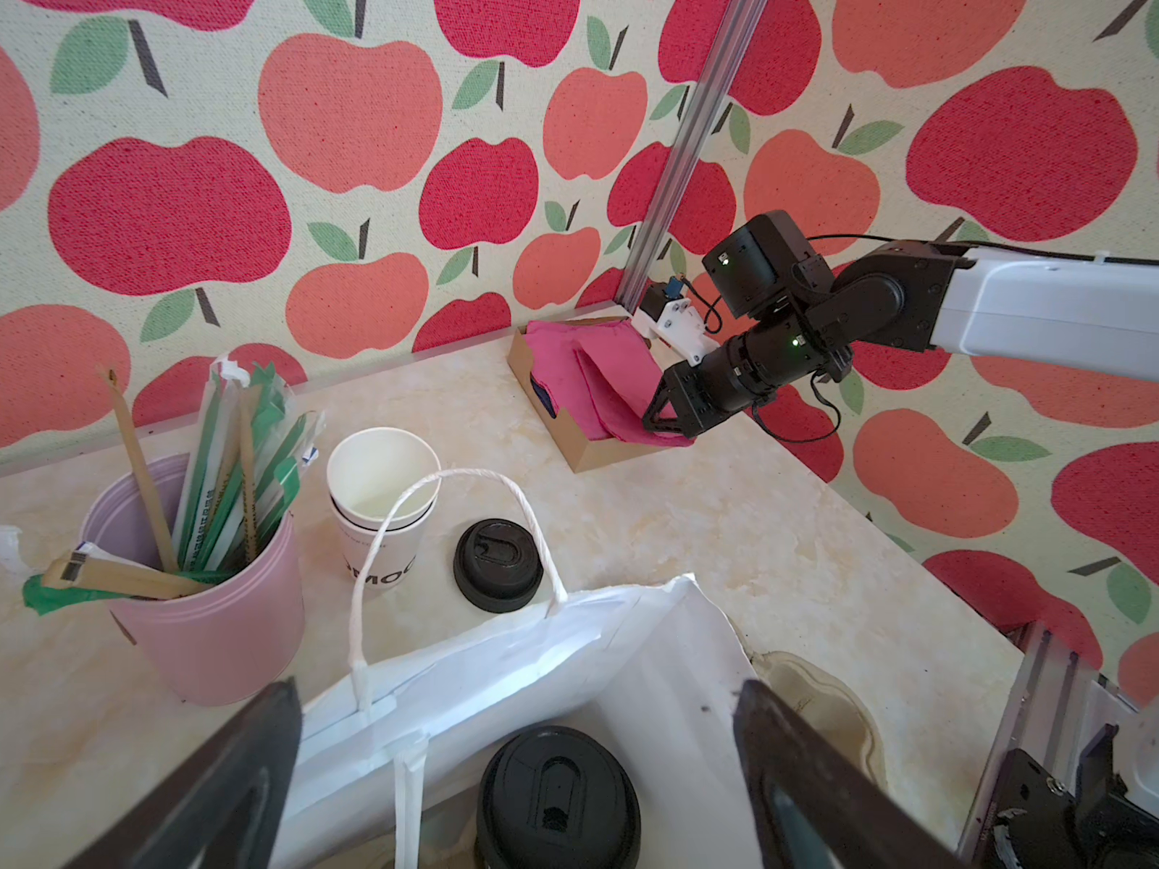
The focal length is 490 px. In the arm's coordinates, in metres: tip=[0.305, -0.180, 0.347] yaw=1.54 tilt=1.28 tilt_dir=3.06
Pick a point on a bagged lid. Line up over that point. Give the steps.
Bagged lid: pixel (557, 790)
Spot straight below the gripper: below the picture
Error right in the picture ≈ 0.066 m
Error up in the picture ≈ 0.029 m
Picture right, in the arm's axes = (cos(yaw), sin(yaw)) = (cos(1.54), sin(1.54)) = (0.031, 1.000)
Picture up, in the arm's axes = (-sin(yaw), cos(yaw)) = (-1.000, 0.031)
Move = error right · picture right + error up · picture up = 0.066 · (0.031, 1.000) + 0.029 · (-1.000, 0.031) = (-0.027, 0.067) m
New position = tip + move = (0.305, -0.180) + (-0.027, 0.067) = (0.278, -0.113) m
Length of the move = √((-0.027)² + 0.067²) = 0.072 m
Lined up already (within 0.02 m)? 0.072 ≥ 0.02, so no
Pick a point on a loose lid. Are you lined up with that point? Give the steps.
Loose lid: pixel (499, 563)
Spot straight below the gripper: below the picture
Error right in the picture ≈ 0.049 m
Error up in the picture ≈ 0.220 m
Picture right, in the arm's axes = (cos(yaw), sin(yaw)) = (cos(1.54), sin(1.54)) = (0.031, 1.000)
Picture up, in the arm's axes = (-sin(yaw), cos(yaw)) = (-1.000, 0.031)
Move = error right · picture right + error up · picture up = 0.049 · (0.031, 1.000) + 0.220 · (-1.000, 0.031) = (-0.218, 0.056) m
New position = tip + move = (0.305, -0.180) + (-0.218, 0.056) = (0.087, -0.124) m
Length of the move = √((-0.218)² + 0.056²) = 0.225 m
Lined up (within 0.02 m)? 0.225 ≥ 0.02, so no
